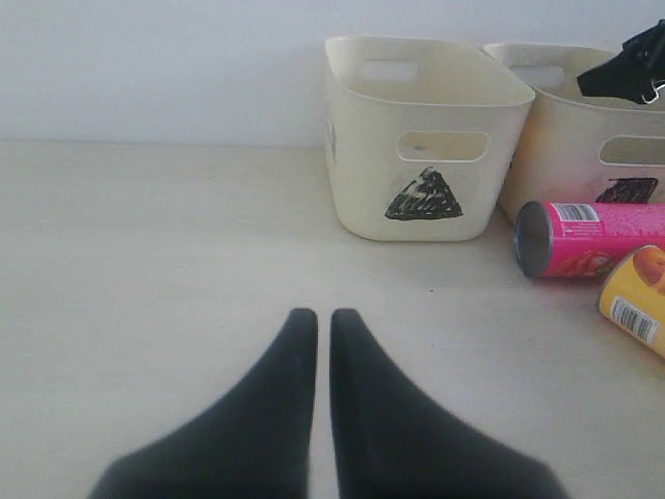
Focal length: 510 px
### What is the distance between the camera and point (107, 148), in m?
0.65 meters

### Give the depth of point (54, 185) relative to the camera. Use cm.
56 centimeters

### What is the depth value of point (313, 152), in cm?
68 centimeters

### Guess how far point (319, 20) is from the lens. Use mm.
597 millimeters

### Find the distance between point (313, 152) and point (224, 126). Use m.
0.12 meters

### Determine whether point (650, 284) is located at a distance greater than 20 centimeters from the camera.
yes

